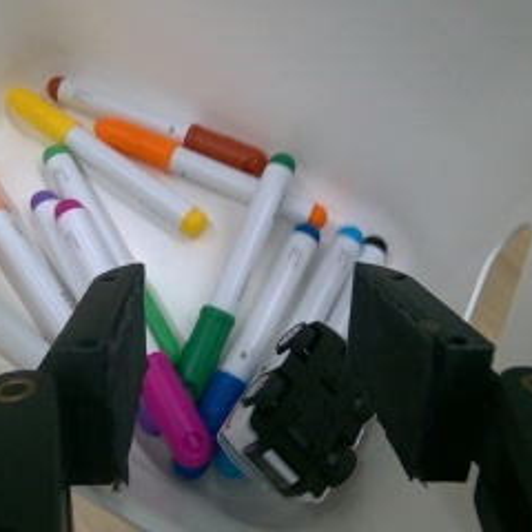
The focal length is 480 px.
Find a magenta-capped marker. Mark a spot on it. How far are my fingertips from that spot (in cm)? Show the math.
Where the fingertips would meet: pixel (245, 303), depth ≈ 11.2 cm
Magenta-capped marker: pixel (171, 404), depth ≈ 20.5 cm
Ahead = object depth - fingertip depth = 20.5 - 11.2 = 9.3 cm
Right of the fingertips ≈ -2.4 cm
Down from the fingertips ≈ 5.0 cm
Straight-line distance = sqrt(ahead^2 + right^2 + down^2) = sqrt(9.3^2 + (-2.4)^2 + 5.0^2) = 10.8 cm
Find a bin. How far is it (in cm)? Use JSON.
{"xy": [464, 114], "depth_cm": 18.9}
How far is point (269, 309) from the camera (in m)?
0.239
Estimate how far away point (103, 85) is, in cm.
27.8
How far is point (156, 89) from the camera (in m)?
0.272
